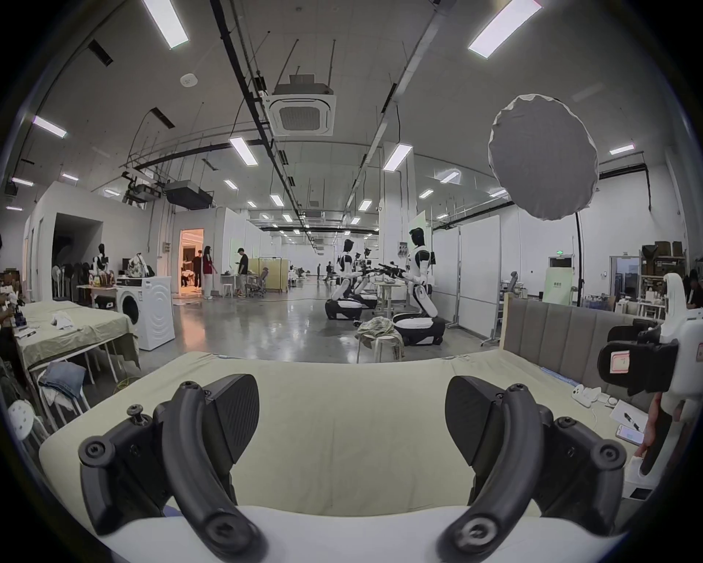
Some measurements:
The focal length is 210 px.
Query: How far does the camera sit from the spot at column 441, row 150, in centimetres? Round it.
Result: About 582 cm.
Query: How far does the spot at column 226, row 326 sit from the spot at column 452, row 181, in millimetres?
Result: About 8958 mm.
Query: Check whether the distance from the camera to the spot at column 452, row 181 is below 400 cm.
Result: Nope.
